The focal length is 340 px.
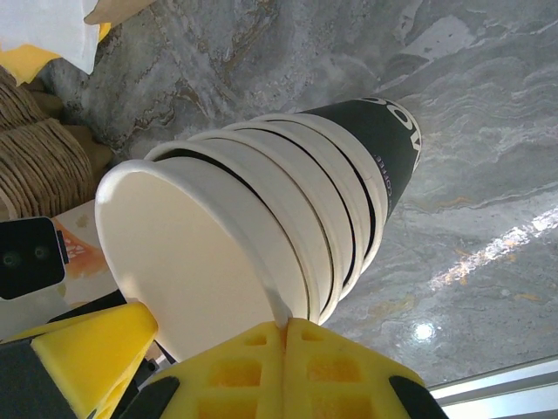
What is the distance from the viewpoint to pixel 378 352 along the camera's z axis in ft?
1.09

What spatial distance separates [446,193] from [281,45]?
15.5cm

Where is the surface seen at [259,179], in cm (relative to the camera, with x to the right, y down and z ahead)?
(-0.6, -0.9, 9.7)

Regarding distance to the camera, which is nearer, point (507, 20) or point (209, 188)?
point (209, 188)

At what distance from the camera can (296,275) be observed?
9.4 centimetres

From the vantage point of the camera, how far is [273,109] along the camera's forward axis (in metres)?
0.27

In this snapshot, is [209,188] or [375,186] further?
[375,186]

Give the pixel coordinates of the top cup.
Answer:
(200, 253)

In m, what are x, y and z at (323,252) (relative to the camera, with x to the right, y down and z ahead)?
(0.013, 0.013, 0.105)

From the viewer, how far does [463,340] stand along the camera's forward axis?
26.9 cm

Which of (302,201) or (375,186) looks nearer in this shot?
(302,201)

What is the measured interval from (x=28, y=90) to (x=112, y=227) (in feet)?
1.48

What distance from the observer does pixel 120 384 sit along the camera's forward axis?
13.5 centimetres

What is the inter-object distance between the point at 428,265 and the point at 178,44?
28.2cm

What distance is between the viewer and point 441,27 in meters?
0.19

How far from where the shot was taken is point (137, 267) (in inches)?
5.21

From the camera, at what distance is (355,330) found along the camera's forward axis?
1.105ft

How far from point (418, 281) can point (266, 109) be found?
18.4cm
